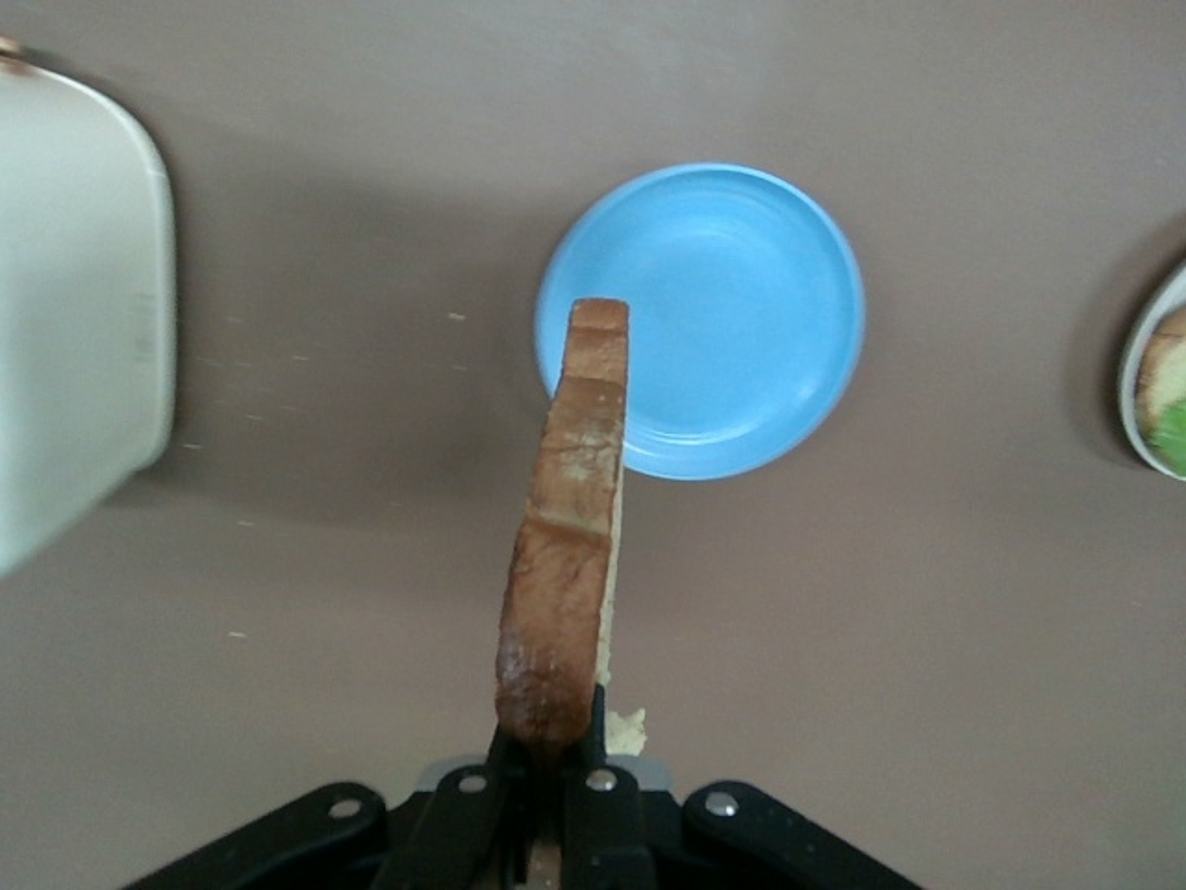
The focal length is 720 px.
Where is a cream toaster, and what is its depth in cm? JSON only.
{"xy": [75, 316], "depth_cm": 33.0}
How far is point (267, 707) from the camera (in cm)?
57.4
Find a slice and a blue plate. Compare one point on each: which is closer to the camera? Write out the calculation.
Slice: at (566, 538), depth ≈ 12.9 cm
Blue plate: at (725, 316), depth ≈ 45.5 cm
Comparison: 12.9 < 45.5
Closer to the camera: slice
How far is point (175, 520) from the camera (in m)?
0.495
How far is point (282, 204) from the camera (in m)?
0.413
